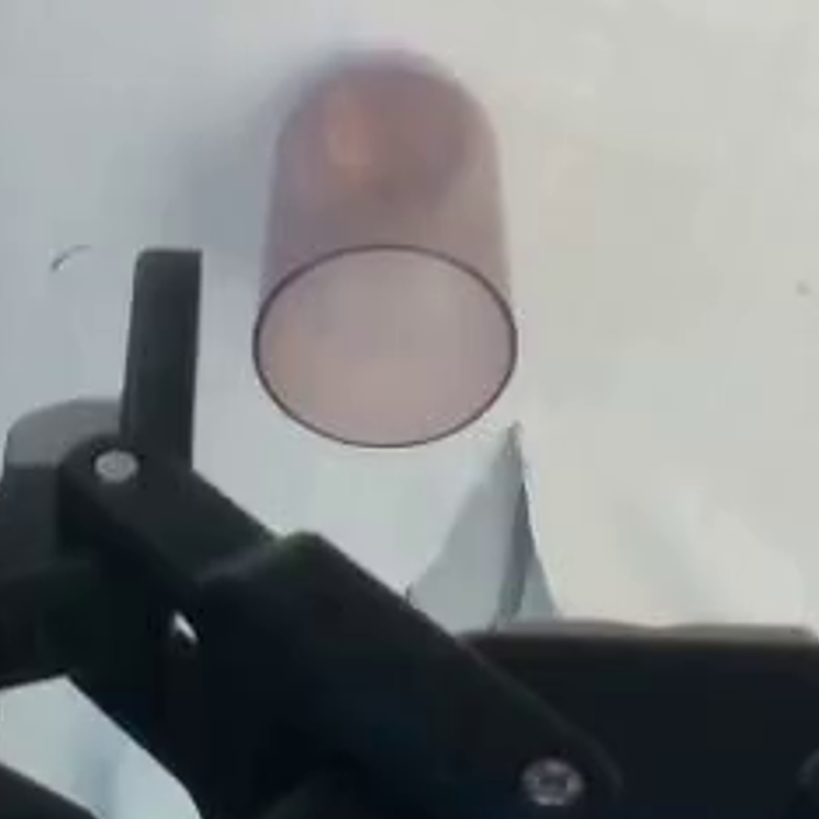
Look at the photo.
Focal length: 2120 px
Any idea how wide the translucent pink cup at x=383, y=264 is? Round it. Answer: Somewhere near 6 centimetres.
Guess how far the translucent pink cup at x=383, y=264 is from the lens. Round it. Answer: Somewhere near 53 centimetres.
